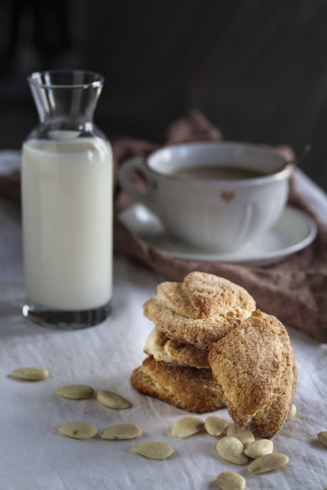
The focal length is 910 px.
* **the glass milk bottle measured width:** 2.3 inches
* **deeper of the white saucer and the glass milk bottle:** The white saucer
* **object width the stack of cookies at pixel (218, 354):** 4.1 inches
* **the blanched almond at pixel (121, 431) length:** 0.9 inches
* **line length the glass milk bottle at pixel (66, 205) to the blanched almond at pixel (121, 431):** 6.4 inches
